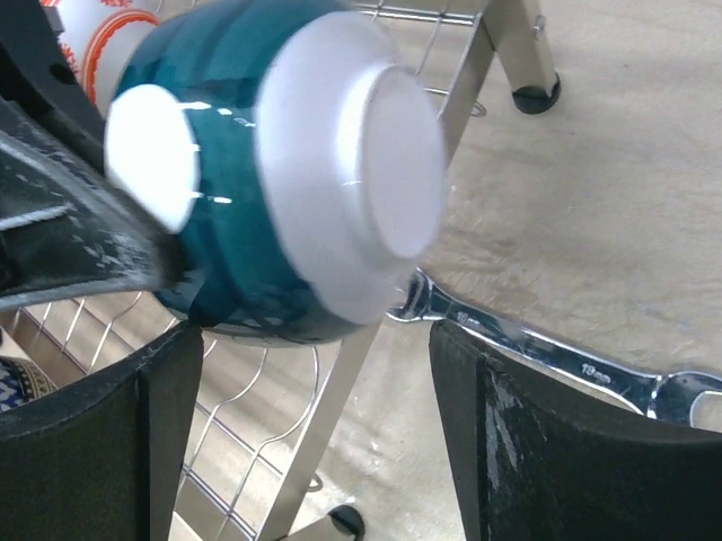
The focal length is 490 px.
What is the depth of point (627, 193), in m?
0.229
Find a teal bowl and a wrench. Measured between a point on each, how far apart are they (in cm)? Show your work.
Teal bowl: pixel (278, 145), depth ≈ 11.1 cm
Wrench: pixel (662, 395), depth ≈ 20.9 cm
Difference in the image plane ≈ 17.6 cm
Depth difference = 20.9 - 11.1 = 9.8 cm
Distance = √(difference in the image plane² + depth difference²) = √(17.6² + 9.8²) = 20.1 cm
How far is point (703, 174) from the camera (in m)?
0.215
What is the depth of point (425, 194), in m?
0.142
